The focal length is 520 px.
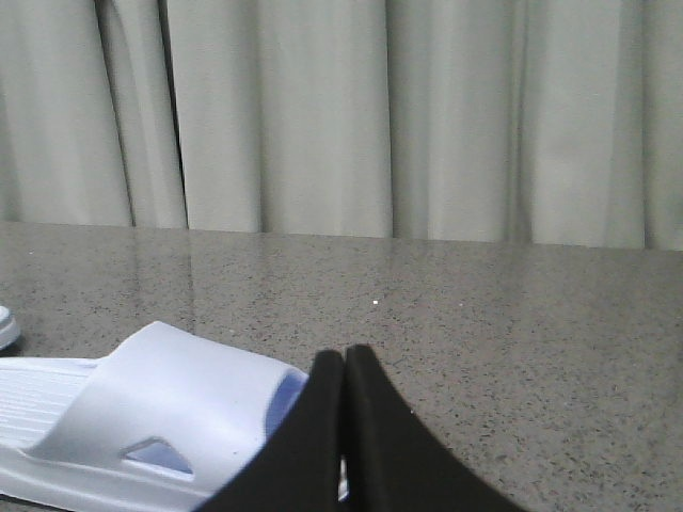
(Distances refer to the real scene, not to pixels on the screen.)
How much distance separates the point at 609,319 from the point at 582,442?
178 millimetres

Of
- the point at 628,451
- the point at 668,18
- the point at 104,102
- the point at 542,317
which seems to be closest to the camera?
the point at 628,451

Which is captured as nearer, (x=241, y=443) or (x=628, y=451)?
(x=241, y=443)

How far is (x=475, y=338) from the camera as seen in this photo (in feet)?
1.281

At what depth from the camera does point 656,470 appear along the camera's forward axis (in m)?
0.256

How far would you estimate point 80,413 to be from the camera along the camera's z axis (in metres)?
0.217

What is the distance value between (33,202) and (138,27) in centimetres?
28.6

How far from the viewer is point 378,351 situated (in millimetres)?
369

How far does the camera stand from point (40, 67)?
65.0 centimetres

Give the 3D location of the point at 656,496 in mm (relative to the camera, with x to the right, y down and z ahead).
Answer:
(142, 115, 240)

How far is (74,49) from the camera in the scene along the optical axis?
633mm

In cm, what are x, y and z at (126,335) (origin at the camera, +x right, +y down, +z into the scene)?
(-16.4, 6.8, 39.3)

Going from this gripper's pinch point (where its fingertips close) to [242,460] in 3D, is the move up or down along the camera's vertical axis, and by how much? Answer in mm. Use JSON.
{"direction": "down", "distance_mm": 55}

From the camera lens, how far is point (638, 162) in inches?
23.47

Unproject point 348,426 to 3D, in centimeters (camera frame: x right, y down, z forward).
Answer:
(0.0, 3.1, 9.0)

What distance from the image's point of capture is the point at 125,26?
0.620 meters

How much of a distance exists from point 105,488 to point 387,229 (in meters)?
0.471

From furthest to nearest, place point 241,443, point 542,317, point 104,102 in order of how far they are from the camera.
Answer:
point 104,102
point 542,317
point 241,443

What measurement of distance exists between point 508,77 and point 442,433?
45.0 cm

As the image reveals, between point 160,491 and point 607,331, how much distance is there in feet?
1.104

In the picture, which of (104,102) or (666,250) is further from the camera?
(104,102)

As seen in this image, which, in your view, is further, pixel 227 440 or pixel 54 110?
pixel 54 110

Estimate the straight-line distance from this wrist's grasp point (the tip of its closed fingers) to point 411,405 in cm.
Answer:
20.3

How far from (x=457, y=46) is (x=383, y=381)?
1.818ft

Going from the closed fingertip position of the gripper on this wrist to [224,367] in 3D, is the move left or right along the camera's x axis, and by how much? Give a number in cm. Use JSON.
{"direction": "left", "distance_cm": 6.0}

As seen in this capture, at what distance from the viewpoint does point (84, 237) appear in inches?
25.31

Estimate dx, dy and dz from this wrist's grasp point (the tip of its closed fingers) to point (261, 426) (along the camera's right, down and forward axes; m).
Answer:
(-0.037, 0.046, 0.107)
